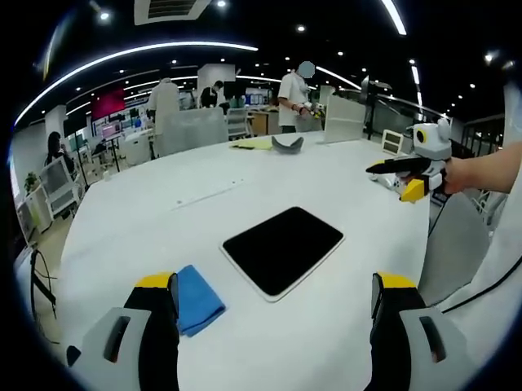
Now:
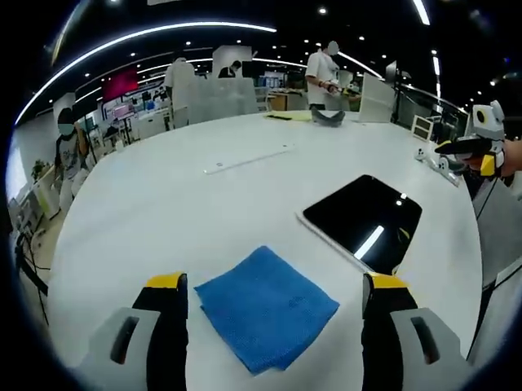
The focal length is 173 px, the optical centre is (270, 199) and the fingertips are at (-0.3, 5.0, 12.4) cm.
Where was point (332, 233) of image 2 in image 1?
[240, 259]
